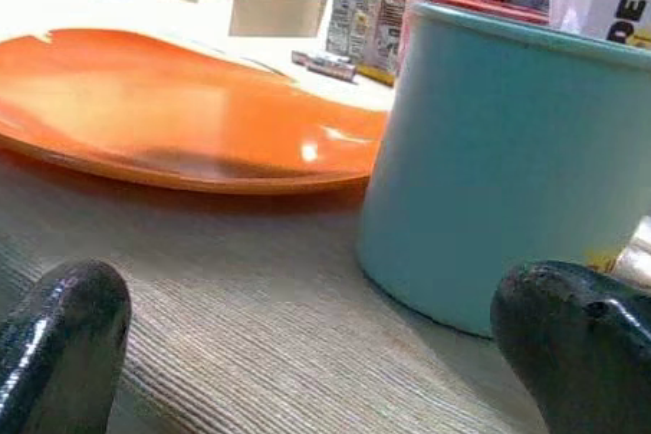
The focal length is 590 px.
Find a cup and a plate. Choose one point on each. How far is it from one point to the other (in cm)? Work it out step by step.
Cup: at (532, 144), depth: about 14.0 cm
Plate: at (125, 105), depth: about 28.4 cm
Difference in the image plane: about 14.0 cm
Depth difference = 28.4 - 14.0 = 14.4 cm
Total distance = sqrt(difference in the image plane^2 + depth difference^2) = sqrt(14.0^2 + 14.4^2) = 20.1 cm
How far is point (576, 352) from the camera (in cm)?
7.8
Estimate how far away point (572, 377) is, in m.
0.080
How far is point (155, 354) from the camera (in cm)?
13.4
